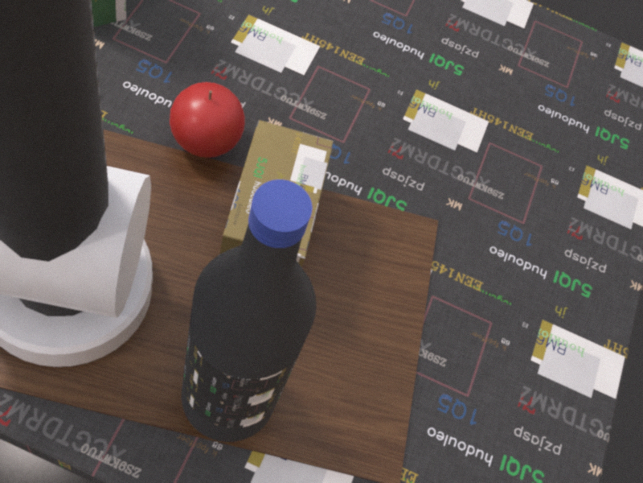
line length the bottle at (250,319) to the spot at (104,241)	0.139 m
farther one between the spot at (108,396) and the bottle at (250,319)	the spot at (108,396)
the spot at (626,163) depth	0.869 m
